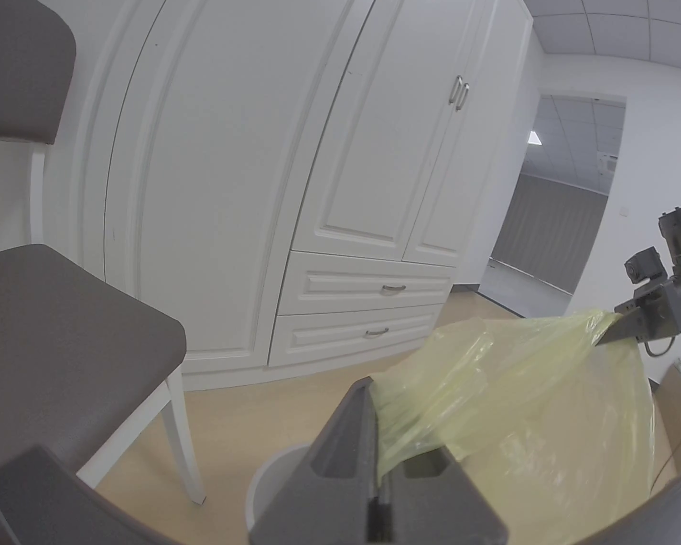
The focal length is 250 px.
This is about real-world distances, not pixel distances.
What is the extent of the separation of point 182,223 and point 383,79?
0.57 m

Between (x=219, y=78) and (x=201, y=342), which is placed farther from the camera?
(x=201, y=342)

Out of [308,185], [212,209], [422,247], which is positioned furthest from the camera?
[422,247]

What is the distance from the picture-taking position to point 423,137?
2.111 ft

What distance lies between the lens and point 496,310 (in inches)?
80.80

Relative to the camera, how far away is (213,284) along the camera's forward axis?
0.54m

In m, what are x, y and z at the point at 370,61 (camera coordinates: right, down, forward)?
(0.054, -0.498, 0.466)

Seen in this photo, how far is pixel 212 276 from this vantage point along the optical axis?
1.730 feet

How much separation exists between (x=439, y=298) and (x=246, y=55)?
1.08 m

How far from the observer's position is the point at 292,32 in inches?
14.48

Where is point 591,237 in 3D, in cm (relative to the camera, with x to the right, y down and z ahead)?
(537.0, -67.1, 365.3)

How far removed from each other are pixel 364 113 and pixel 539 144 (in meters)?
5.34

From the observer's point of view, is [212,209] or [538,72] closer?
[212,209]

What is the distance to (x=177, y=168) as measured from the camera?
40.1 centimetres

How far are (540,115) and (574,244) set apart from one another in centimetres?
303.9

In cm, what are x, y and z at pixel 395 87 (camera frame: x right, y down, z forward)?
(13.0, -47.7, 52.8)

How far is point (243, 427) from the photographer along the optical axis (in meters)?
0.58

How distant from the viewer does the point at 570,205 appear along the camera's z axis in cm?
403.0

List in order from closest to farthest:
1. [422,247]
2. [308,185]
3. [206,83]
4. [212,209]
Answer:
[206,83], [212,209], [308,185], [422,247]

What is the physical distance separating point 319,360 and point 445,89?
96.8 centimetres

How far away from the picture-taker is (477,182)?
86.7cm

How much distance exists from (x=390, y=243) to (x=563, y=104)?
3.98 metres

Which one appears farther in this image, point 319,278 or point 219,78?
point 319,278
